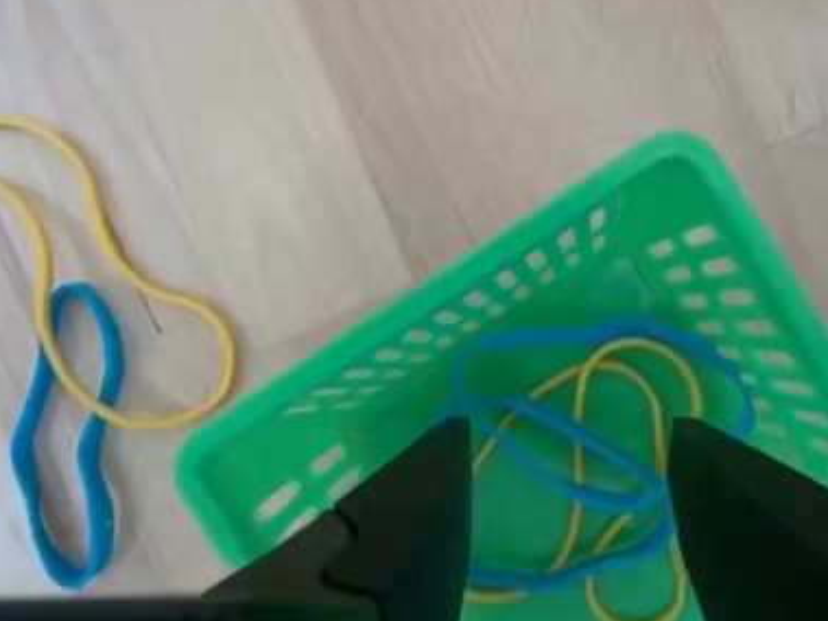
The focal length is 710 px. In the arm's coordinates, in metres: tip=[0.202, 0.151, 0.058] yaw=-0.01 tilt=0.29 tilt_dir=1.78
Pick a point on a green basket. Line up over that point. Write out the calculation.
Green basket: at (649, 245)
Going straight down, the gripper lands at: (571, 385)
Gap right in the image ≈ 0.018 m
Gap up in the image ≈ 0.034 m
Image right, in the arm's axes = (cos(yaw), sin(yaw)) = (cos(-0.01), sin(-0.01)) = (1.000, -0.010)
Image up, in the arm's axes = (-sin(yaw), cos(yaw)) = (0.010, 1.000)
Move = gap right × image right + gap up × image up = 0.018 × (1.000, -0.010) + 0.034 × (0.010, 1.000) = (0.018, 0.034) m
New position = tip + move = (0.202, 0.151) + (0.018, 0.034) = (0.220, 0.185) m
Length of the move = √(0.018² + 0.034²) = 0.038 m
Lined up before the move (within 0.02 m)? 0.038 ≥ 0.02, so no
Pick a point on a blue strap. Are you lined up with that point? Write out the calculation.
Blue strap: at (71, 576)
Going straight down, the gripper lands at: (571, 385)
Gap right in the image ≈ -0.128 m
Gap up in the image ≈ -0.051 m
Image right, in the arm's axes = (cos(yaw), sin(yaw)) = (cos(-0.01), sin(-0.01)) = (1.000, -0.010)
Image up, in the arm's axes = (-sin(yaw), cos(yaw)) = (0.010, 1.000)
Move = gap right × image right + gap up × image up = -0.128 × (1.000, -0.010) + (-0.051) × (0.010, 1.000) = (-0.129, -0.050) m
New position = tip + move = (0.202, 0.151) + (-0.129, -0.050) = (0.073, 0.101) m
Length of the move = √((-0.129)² + (-0.050)²) = 0.138 m
Lined up (within 0.02 m)? 0.138 ≥ 0.02, so no
